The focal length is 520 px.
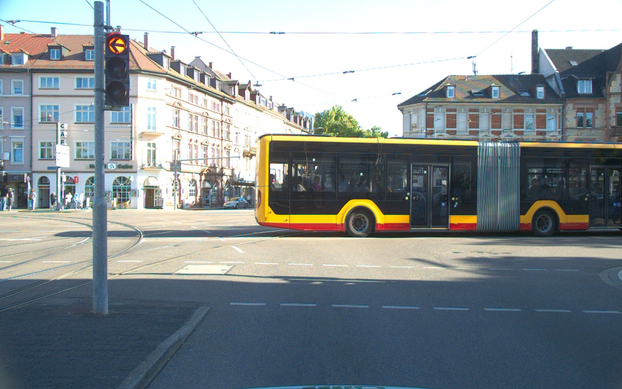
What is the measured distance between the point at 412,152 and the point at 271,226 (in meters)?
5.22

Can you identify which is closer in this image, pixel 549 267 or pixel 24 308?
pixel 24 308

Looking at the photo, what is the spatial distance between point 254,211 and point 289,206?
3.73 ft

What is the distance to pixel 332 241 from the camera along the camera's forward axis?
15.6m

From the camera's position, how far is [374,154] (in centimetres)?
1716

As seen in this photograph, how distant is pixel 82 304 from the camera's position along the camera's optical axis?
664 centimetres

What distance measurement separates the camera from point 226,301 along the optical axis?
7068mm

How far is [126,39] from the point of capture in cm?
622

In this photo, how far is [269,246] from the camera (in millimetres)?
13820

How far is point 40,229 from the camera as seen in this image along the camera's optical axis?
1955 cm

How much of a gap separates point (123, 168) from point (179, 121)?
892 cm

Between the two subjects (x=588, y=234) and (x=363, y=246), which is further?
(x=588, y=234)

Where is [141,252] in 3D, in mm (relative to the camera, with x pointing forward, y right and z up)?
(12421, -4138, -1384)

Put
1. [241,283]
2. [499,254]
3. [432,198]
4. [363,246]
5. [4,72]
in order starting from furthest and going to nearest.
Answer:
[4,72] → [432,198] → [363,246] → [499,254] → [241,283]

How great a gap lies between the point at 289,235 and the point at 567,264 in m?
8.73

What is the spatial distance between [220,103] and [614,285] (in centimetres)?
6781

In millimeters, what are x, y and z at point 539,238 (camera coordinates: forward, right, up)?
(17263, 7383, -1485)

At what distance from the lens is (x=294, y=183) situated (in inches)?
747

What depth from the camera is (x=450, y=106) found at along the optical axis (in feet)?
190

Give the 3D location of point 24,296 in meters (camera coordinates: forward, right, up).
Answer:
(7.09, -3.95, -1.35)

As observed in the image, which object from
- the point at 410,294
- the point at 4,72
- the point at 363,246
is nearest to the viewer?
the point at 410,294

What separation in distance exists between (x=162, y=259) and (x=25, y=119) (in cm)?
5477
